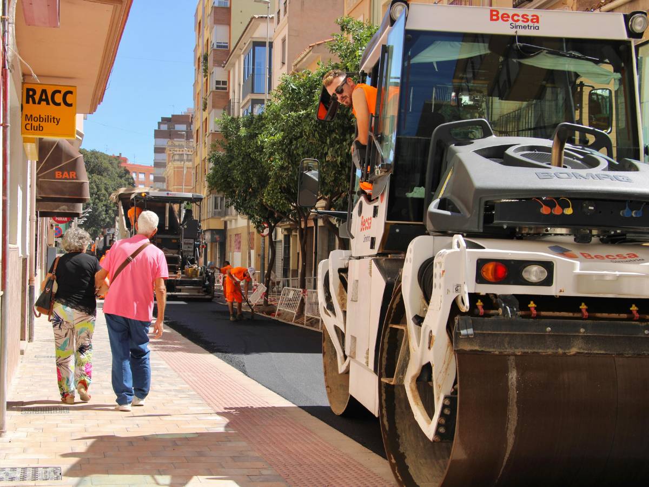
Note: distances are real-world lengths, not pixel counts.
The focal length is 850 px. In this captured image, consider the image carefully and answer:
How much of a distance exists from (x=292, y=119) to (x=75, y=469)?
16174mm

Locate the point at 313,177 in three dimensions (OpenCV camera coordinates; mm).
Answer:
(-93, -549, 7078)

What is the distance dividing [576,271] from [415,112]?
2006 millimetres

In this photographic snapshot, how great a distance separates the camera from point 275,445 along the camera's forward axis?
21.5 ft

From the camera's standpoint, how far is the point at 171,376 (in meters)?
10.2

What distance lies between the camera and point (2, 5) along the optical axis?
6961 millimetres

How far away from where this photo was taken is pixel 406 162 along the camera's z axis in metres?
5.80

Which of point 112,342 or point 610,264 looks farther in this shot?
point 112,342

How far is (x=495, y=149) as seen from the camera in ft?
16.8

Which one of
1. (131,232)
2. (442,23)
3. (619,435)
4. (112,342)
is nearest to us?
(619,435)

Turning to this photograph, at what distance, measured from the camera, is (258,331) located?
18219 millimetres

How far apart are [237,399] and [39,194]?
890 centimetres

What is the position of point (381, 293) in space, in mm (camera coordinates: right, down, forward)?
(371, 322, 5512)

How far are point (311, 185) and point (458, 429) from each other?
3396 millimetres

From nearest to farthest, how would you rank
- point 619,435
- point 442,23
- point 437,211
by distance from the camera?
1. point 619,435
2. point 437,211
3. point 442,23

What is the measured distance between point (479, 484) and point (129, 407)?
431 centimetres

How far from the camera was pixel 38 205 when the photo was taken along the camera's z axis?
16.7m

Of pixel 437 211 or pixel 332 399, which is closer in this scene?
pixel 437 211

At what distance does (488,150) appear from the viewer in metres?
5.12

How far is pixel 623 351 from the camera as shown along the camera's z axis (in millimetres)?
4176

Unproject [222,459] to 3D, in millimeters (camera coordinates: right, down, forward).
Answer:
(-714, 1505, 5898)

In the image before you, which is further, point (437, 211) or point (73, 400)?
point (73, 400)

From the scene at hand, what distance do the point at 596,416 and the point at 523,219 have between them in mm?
1088
